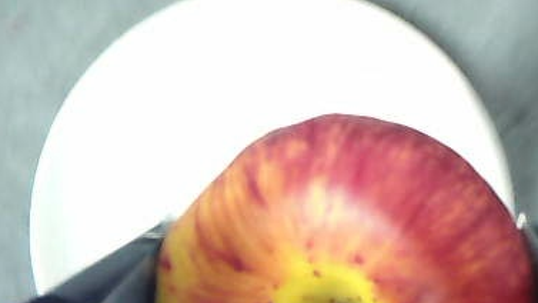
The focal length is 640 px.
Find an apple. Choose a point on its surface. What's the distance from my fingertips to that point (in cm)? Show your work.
Where the fingertips would meet: pixel (347, 235), depth ≈ 13.4 cm
Apple: pixel (351, 266), depth ≈ 9.8 cm
Ahead = object depth − fingertip depth = 9.8 − 13.4 = -3.6 cm
Right of the fingertips ≈ 0.1 cm
Down from the fingertips ≈ -0.2 cm
Distance = √(ahead² + right² + down²) = √((-3.6)² + 0.1² + (-0.2)²) = 3.6 cm
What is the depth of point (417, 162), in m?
0.103
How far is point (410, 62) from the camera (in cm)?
27.8
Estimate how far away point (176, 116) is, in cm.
29.3
